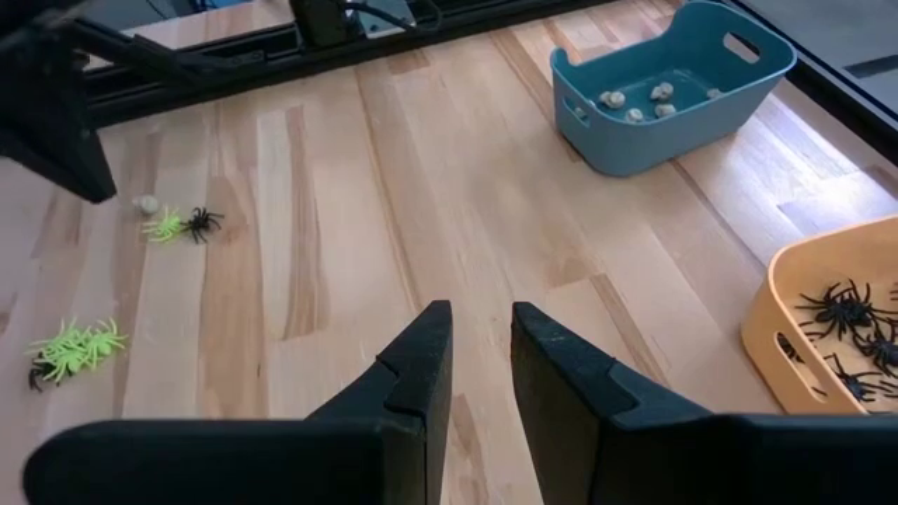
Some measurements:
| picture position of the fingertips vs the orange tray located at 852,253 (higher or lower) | Lower |
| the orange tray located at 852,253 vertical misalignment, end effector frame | Down: 3.1 cm |
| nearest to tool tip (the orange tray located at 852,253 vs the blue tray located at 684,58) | The orange tray |
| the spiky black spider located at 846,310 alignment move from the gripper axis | Right: 21.3 cm, down: 6.5 cm |
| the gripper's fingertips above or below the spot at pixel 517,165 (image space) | Below |
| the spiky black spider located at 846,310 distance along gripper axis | 12.9 cm |
